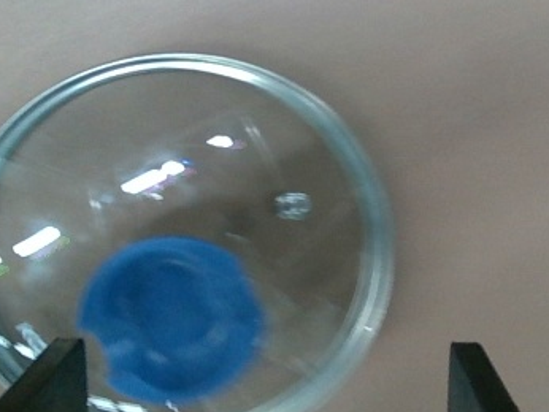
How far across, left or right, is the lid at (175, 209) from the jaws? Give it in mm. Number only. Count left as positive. 43
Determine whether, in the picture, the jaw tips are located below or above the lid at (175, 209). below
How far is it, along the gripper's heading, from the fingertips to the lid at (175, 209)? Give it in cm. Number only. 8.2
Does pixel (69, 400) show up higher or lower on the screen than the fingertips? lower
